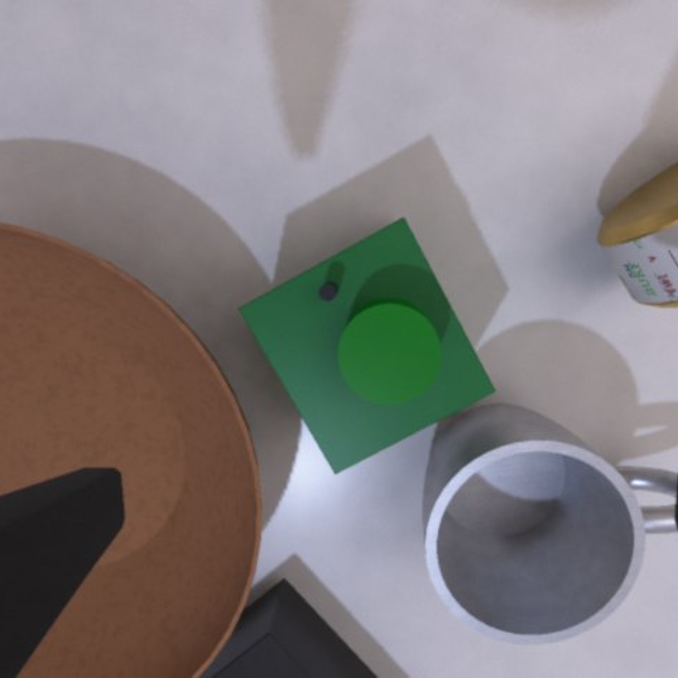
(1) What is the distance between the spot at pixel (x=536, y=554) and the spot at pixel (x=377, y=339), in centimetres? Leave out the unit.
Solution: 14.0
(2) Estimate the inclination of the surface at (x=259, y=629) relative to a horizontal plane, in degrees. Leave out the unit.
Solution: 90
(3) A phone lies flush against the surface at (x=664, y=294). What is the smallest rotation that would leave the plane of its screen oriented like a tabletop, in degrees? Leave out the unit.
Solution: 67
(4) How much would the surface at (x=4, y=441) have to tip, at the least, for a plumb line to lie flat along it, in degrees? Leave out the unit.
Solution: 90
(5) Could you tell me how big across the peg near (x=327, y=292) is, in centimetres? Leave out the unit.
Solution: 0.6
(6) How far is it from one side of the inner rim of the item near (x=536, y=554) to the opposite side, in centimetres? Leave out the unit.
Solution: 7.0
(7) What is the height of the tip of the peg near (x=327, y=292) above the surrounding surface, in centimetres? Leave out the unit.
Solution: 1.2
